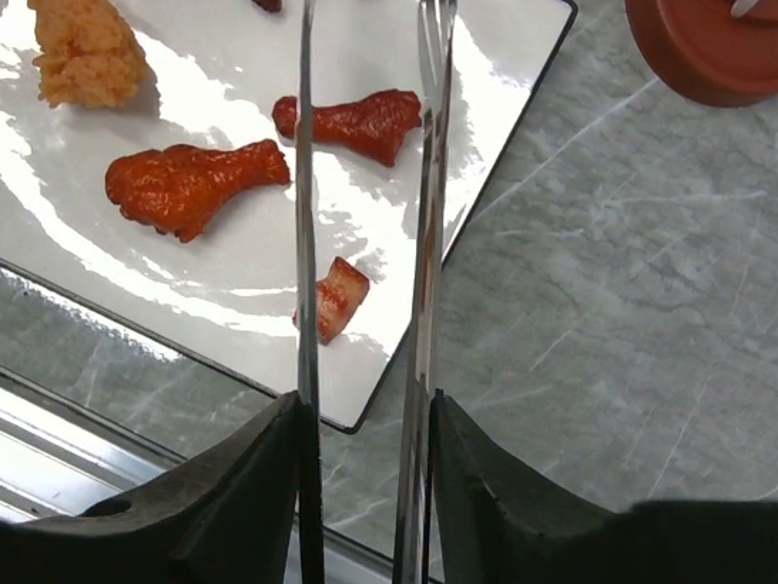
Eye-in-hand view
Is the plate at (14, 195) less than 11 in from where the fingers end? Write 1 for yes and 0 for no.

1

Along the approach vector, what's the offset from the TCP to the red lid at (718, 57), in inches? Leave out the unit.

7.7

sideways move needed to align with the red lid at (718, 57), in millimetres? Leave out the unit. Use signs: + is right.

164

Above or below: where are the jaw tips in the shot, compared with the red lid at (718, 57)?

below

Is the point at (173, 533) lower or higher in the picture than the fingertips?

lower

